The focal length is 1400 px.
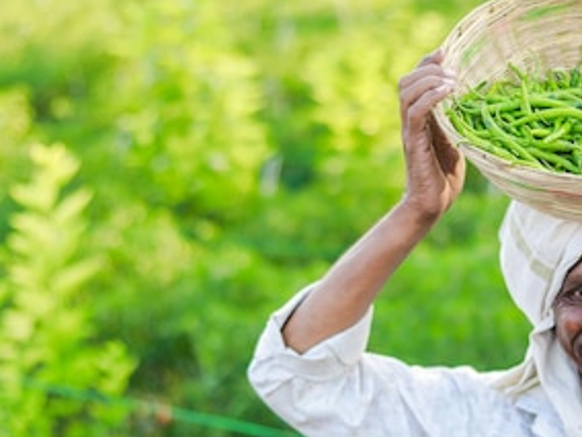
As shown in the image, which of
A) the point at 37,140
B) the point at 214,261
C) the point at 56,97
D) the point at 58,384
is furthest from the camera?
the point at 56,97

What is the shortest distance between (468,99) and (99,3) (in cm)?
1274

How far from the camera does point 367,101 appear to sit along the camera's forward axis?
8.43 metres

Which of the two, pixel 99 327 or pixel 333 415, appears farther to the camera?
pixel 99 327

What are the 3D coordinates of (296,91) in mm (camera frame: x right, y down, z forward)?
(43, -999, 11084)

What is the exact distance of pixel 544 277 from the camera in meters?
2.07

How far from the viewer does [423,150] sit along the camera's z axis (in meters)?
2.11

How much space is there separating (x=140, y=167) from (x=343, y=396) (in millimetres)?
5877

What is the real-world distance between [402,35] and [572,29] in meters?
7.20

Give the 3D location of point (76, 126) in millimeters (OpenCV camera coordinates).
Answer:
(-1562, -673, 10401)

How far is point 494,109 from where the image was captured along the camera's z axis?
219 cm

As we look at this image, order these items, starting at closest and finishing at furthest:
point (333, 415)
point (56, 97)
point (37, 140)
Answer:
point (333, 415), point (37, 140), point (56, 97)

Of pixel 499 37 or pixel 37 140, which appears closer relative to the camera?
pixel 499 37

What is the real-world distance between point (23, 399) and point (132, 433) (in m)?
0.50

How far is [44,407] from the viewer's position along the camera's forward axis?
544cm

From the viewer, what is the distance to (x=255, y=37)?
1323cm

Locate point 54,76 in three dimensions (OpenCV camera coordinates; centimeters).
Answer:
(-202, -121, 1220)

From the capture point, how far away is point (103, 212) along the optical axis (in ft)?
25.0

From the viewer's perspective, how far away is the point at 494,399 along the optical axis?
221 centimetres

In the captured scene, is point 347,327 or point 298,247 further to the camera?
point 298,247

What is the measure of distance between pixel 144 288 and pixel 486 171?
448cm

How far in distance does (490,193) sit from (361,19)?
5.30 m

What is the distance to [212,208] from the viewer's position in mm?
7872
